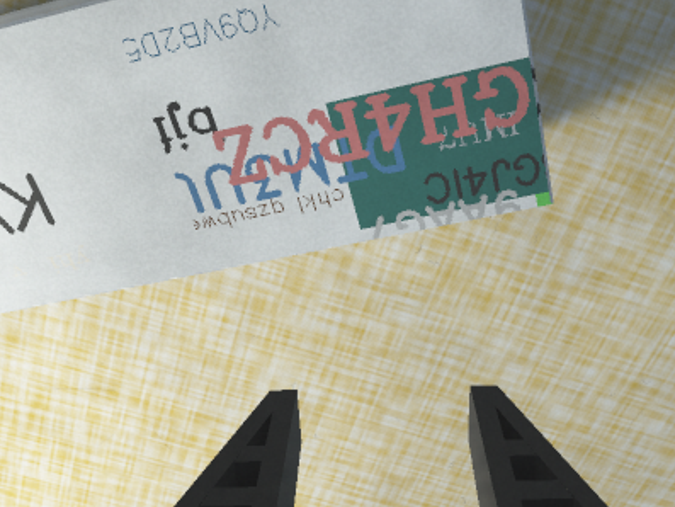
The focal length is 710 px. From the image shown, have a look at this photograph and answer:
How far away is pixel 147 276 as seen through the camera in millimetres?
188

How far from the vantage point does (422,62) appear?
0.156 metres

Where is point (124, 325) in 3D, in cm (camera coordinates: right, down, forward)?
(-7.6, 2.6, 26.0)

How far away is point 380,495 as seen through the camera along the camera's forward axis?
29.1 centimetres

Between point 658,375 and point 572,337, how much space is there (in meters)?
0.036

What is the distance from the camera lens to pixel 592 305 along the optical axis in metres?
0.241

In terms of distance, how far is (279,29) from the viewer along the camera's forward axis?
0.509ft

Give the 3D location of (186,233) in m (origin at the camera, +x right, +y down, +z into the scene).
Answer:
(-0.038, -0.005, 0.181)

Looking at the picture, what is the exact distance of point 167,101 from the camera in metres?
0.165

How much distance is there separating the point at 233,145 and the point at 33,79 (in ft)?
0.155

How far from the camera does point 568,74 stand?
204 millimetres

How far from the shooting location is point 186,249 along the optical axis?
0.602 ft
